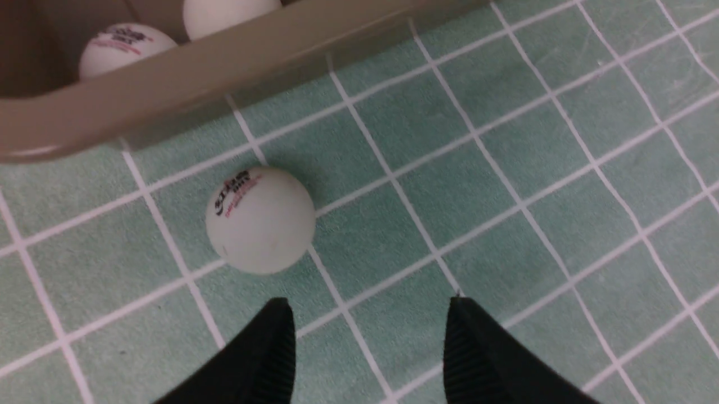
[INFO] gripper opening for the table tennis ball seen at [260, 220]: 1.6 inches.
